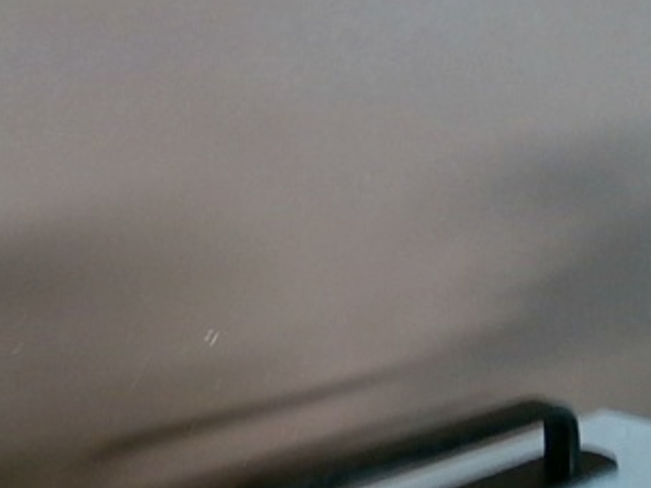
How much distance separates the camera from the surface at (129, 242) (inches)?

14.8 inches

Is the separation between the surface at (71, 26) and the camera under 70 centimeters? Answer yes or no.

Yes

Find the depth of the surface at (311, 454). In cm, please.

45.9 centimeters

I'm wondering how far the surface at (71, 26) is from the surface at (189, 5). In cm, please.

6.0 centimeters

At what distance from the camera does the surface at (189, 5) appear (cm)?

38.4 centimeters

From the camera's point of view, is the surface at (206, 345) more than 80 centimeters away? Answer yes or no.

No

